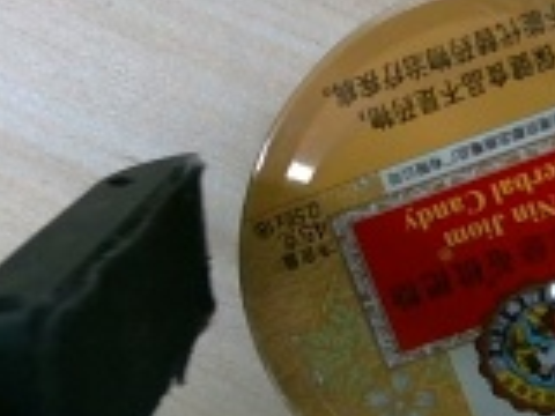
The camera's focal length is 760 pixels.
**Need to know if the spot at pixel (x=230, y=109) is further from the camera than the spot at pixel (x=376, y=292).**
Yep.

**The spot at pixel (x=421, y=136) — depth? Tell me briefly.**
Somewhere near 0.091 metres.

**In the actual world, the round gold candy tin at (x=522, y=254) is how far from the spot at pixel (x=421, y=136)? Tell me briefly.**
Looks like 0.020 metres.

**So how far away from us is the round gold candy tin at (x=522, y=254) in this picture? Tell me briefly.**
0.091 metres from the camera.

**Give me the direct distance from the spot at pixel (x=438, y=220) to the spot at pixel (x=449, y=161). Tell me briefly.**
Best guess: 0.008 metres.

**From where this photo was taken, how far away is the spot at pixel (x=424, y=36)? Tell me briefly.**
0.088 metres from the camera.

